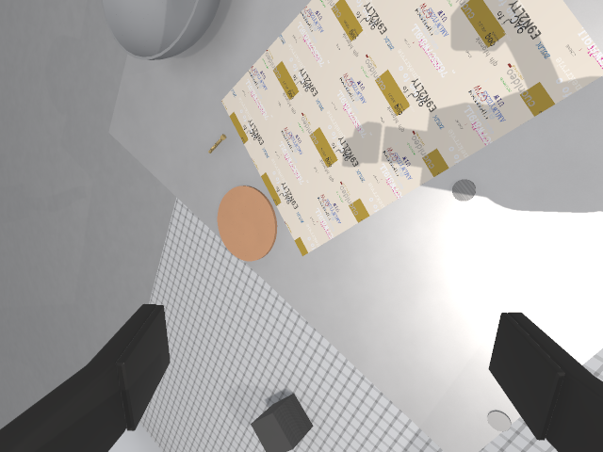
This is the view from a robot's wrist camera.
[request] Is the closest approach of the TCP's axis to the coaster at x=247, y=223 within 5 cm?
a: Yes
b: No
[reply] b
[request] State the lateral offset of the sheet of paper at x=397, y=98 with respect to the gripper tips.
a: left by 7 cm
b: right by 7 cm
[reply] b
[request] Looking down the gripper's axis, how far ahead of the tips is the coaster at x=247, y=223?
a: 65 cm
b: 133 cm
c: 32 cm
[reply] c
[request] In the direction the fingers point, how far is the sheet of paper ahead of the jaws?
a: 4 cm
b: 7 cm
c: 25 cm
d: 14 cm
[reply] c
[request] Is moving up or moving down in the wrist cam view what aims the gripper at the sheet of paper?
a: down
b: up
[reply] b
[request] How far left/right must the TCP travel to sit in line with the bolt?
a: right by 11 cm
b: left by 11 cm
[reply] b
[request] Approach-axis distance from fingertips to the bolt, please.
a: 5 cm
b: 36 cm
c: 18 cm
d: 9 cm
[reply] b
